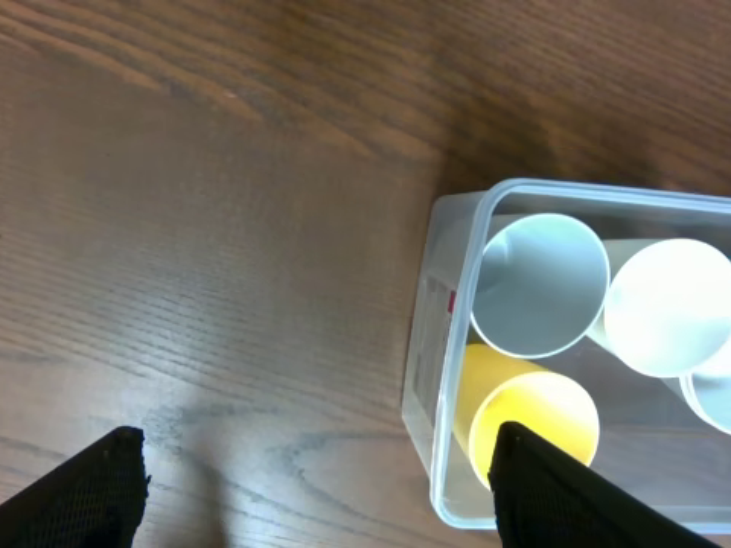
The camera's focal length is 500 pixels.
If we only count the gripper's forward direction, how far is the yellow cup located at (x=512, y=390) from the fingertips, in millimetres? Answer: 147
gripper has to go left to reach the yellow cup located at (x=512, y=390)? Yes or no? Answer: No
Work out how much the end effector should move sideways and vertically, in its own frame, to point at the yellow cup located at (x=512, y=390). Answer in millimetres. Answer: right 114; down 106
